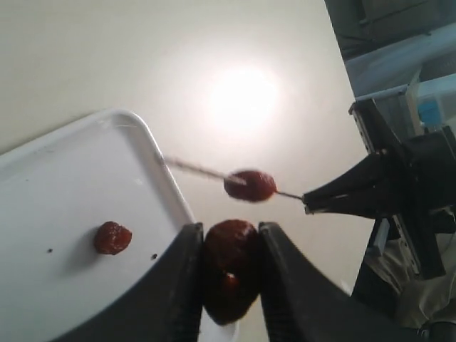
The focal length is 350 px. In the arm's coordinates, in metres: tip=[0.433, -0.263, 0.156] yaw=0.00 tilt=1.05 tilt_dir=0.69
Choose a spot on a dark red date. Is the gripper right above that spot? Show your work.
Dark red date: pixel (229, 268)
Where the gripper would land: (10, 242)
Offset right in the image ≈ -0.016 m (as if seen from straight overhead; perspective puts the point's pixel right of the landing spot)
Offset up in the image ≈ -0.005 m
Image right, in the arm's axes = (cos(yaw), sin(yaw)) = (cos(0.00), sin(0.00)) = (1.000, 0.000)
Image up, in the arm's axes = (-sin(yaw), cos(yaw)) = (0.000, 1.000)
Move = offset right · image right + offset up · image up = -0.016 · (1.000, 0.000) + (-0.005) · (0.000, 1.000) = (-0.016, -0.005) m
New position = tip + move = (0.433, -0.263) + (-0.016, -0.005) = (0.417, -0.268) m
Length of the move = √((-0.016)² + (-0.005)²) = 0.017 m
Lined up (within 0.02 m)? 0.017 < 0.02, so yes
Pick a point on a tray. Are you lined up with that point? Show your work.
Tray: pixel (71, 184)
Where the gripper would land: (10, 242)
Offset right in the image ≈ 0.036 m
Offset up in the image ≈ 0.040 m
Image right, in the arm's axes = (cos(yaw), sin(yaw)) = (cos(0.00), sin(0.00)) = (1.000, 0.000)
Image up, in the arm's axes = (-sin(yaw), cos(yaw)) = (0.000, 1.000)
Move = offset right · image right + offset up · image up = 0.036 · (1.000, 0.000) + 0.040 · (0.000, 1.000) = (0.036, 0.040) m
New position = tip + move = (0.433, -0.263) + (0.036, 0.040) = (0.469, -0.223) m
Length of the move = √(0.036² + 0.040²) = 0.054 m
Lined up (within 0.02 m)? 0.054 ≥ 0.02, so no
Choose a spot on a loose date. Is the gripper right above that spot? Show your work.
Loose date: pixel (113, 238)
Where the gripper would land: (10, 242)
Offset right in the image ≈ 0.060 m
Offset up in the image ≈ 0.002 m
Image right, in the arm's axes = (cos(yaw), sin(yaw)) = (cos(0.00), sin(0.00)) = (1.000, 0.000)
Image up, in the arm's axes = (-sin(yaw), cos(yaw)) = (0.000, 1.000)
Move = offset right · image right + offset up · image up = 0.060 · (1.000, 0.000) + 0.002 · (0.000, 1.000) = (0.060, 0.002) m
New position = tip + move = (0.433, -0.263) + (0.060, 0.002) = (0.493, -0.261) m
Length of the move = √(0.060² + 0.002²) = 0.060 m
Lined up (within 0.02 m)? 0.060 ≥ 0.02, so no
